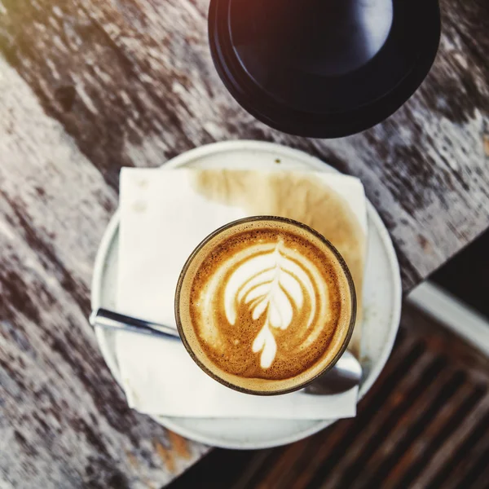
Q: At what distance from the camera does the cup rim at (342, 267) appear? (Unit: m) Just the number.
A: 0.330
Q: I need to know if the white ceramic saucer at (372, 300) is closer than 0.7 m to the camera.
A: Yep.
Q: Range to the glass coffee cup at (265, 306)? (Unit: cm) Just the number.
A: 33.5
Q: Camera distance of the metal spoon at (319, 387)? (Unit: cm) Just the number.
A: 35.8
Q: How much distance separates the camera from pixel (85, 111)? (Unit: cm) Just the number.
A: 36.6
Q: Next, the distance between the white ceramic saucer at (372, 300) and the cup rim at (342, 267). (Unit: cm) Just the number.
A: 4.0
